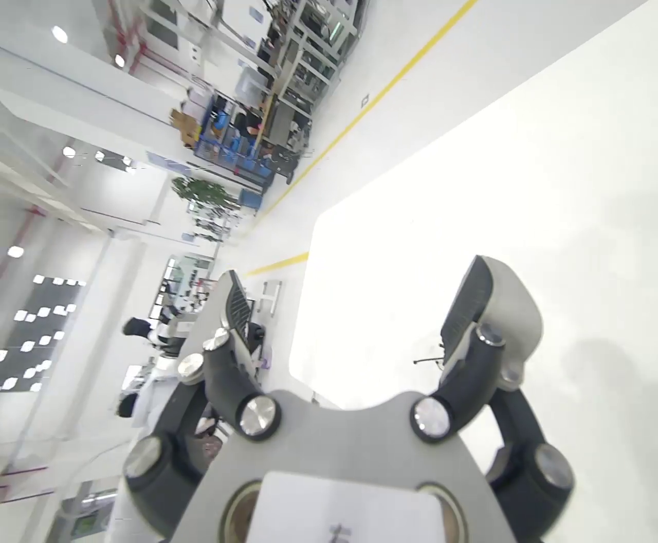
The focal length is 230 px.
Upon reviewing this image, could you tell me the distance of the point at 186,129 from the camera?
389.9 cm

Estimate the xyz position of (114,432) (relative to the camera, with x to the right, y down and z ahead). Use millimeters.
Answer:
(-5112, 3896, 4978)

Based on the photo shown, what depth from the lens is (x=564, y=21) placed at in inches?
39.48

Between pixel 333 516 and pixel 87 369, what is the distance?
802.0 cm

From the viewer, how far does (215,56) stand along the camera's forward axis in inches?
168.78

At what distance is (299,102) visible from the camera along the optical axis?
13.088 feet

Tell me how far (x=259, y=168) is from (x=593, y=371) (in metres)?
5.19

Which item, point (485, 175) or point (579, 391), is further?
point (485, 175)

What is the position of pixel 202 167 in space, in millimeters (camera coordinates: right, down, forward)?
(-2812, -1661, 4406)

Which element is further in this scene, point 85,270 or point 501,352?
point 85,270

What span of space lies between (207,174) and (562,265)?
550.3 centimetres

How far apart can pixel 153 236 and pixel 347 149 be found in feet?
19.48

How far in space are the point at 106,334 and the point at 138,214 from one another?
2.88 m

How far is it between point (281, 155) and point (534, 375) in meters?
4.30

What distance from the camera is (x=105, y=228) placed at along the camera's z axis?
17.767ft

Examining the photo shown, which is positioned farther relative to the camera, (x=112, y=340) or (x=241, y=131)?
(x=112, y=340)

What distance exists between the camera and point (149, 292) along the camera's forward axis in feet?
18.80

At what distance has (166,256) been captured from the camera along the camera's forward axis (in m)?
5.87

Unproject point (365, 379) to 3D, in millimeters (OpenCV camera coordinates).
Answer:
(36, 263, 480)

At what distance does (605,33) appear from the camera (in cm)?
29.1

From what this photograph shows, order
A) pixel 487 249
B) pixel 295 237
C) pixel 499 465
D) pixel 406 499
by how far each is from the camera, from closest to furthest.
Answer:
1. pixel 406 499
2. pixel 499 465
3. pixel 487 249
4. pixel 295 237

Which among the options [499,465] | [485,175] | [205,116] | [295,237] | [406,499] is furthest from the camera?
[205,116]

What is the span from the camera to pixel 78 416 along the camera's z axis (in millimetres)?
4788
